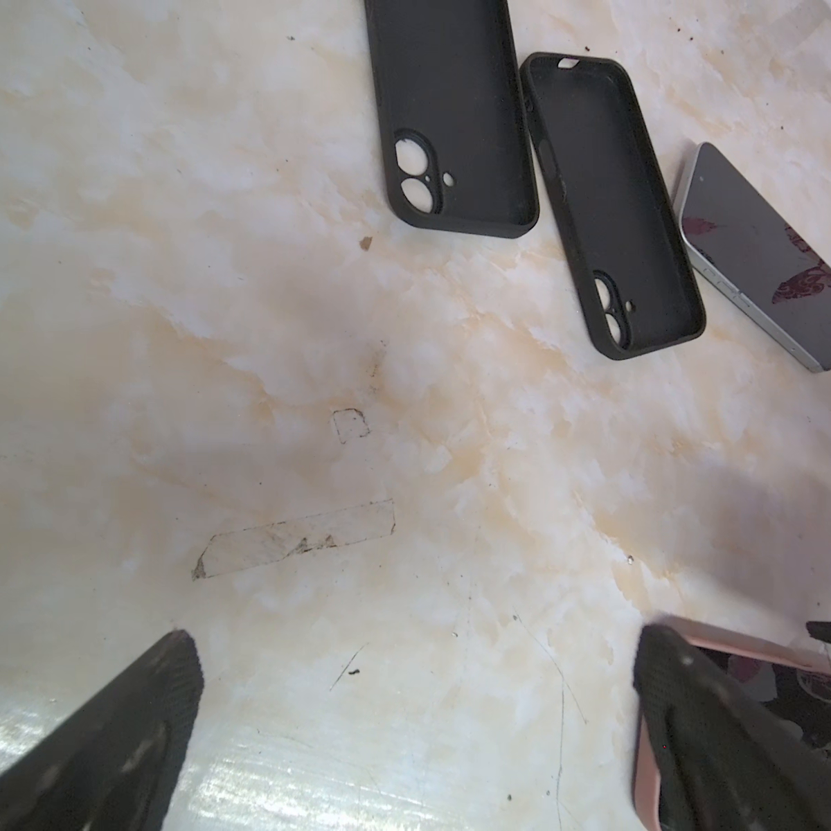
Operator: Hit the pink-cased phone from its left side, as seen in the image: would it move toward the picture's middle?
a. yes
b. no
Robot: b. no
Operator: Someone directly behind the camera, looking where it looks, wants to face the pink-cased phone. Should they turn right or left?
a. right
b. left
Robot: a. right
